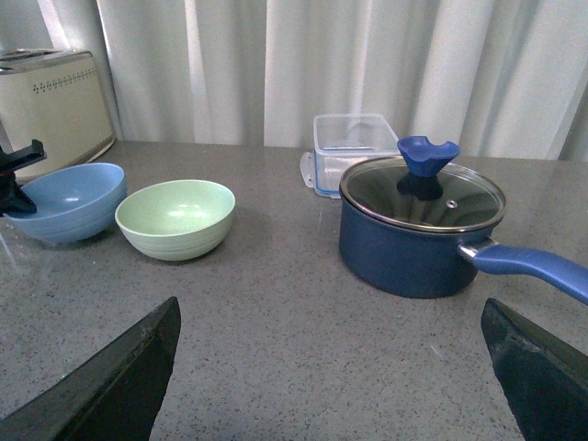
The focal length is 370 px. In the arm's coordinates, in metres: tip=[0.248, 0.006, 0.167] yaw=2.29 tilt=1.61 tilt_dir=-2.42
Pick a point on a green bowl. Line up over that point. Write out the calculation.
Green bowl: pixel (175, 220)
Spot straight below the gripper: below the picture
Error right in the picture ≈ -0.169 m
Error up in the picture ≈ 0.352 m
Picture right, in the arm's axes = (cos(yaw), sin(yaw)) = (cos(2.29), sin(2.29)) = (-0.659, 0.752)
Picture up, in the arm's axes = (-sin(yaw), cos(yaw)) = (-0.752, -0.659)
Move = error right × picture right + error up × picture up = -0.169 × (-0.659, 0.752) + 0.352 × (-0.752, -0.659) = (-0.153, -0.359) m
Target = tip + move = (0.248, 0.006) + (-0.153, -0.359) = (0.095, -0.353) m
Distance to move = √((-0.153)² + (-0.359)²) = 0.390 m
Already lined up (within 0.02 m)? 0.390 ≥ 0.02, so no
